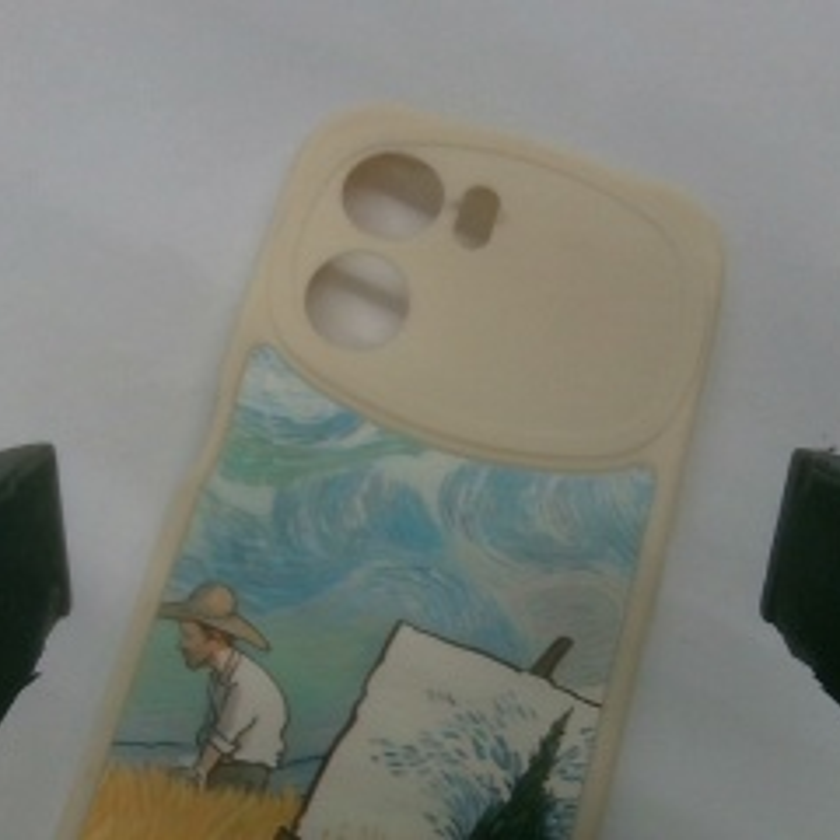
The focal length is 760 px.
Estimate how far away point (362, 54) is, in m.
0.158
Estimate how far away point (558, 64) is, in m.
0.158
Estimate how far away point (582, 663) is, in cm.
12.3
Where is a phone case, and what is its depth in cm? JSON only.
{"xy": [376, 666], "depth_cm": 12.1}
